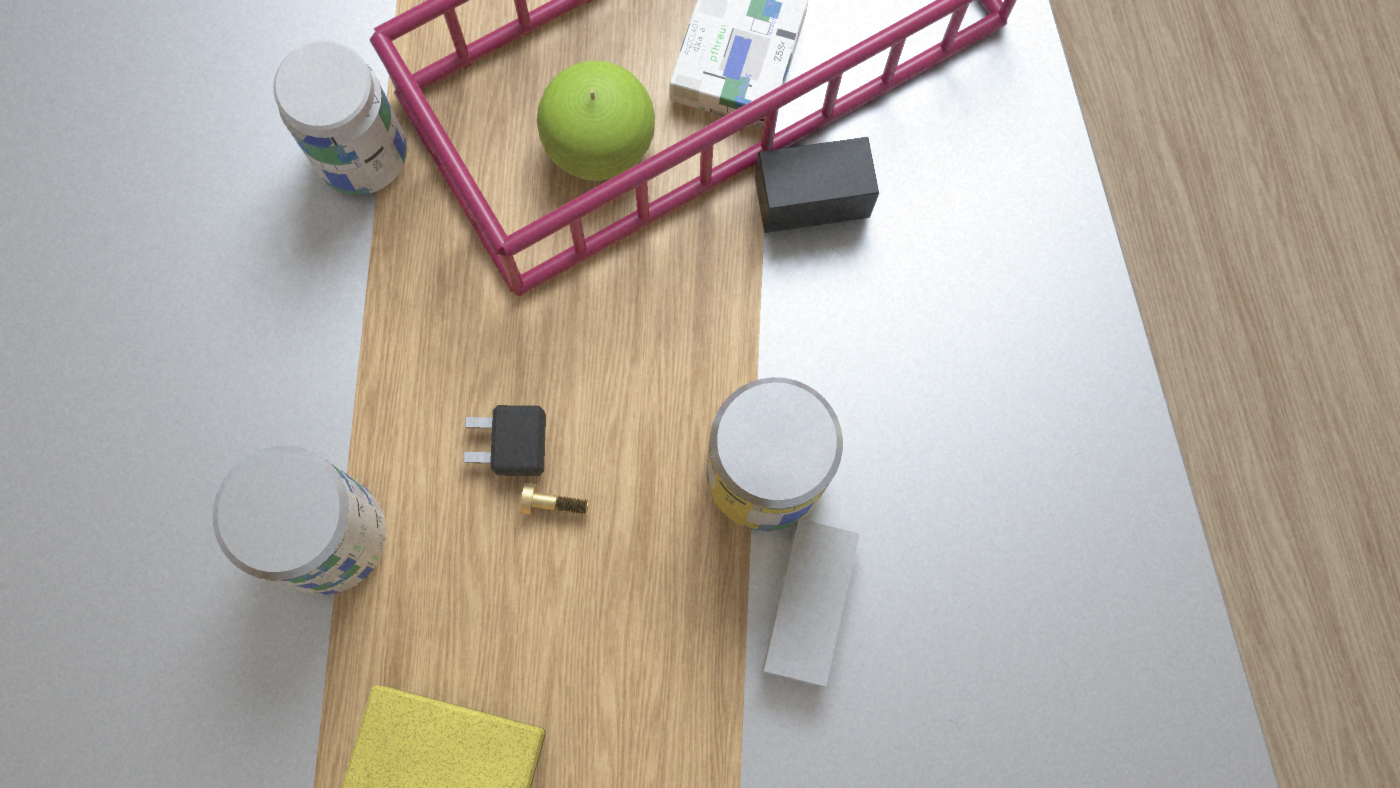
Q1. please estimate depth for the spot at pixel [1270, 76]
A1. 197.5 centimetres

Q2. If I'm looking through this camera, how far away is the jar at [340, 117]?
A2. 82.4 centimetres

Q3. If I drew a straight line from the bolt at [549, 501] to the plug at [512, 440], how long would it be?
A3. 4.4 centimetres

